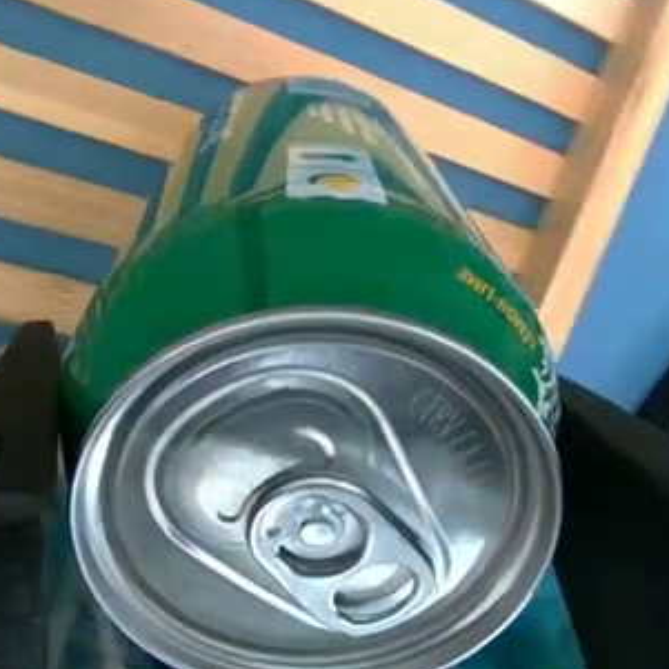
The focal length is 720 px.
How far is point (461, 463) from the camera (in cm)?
8.1
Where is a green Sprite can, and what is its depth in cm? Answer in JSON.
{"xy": [312, 378], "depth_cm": 7.6}
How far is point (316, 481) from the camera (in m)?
0.078
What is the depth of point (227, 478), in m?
0.080
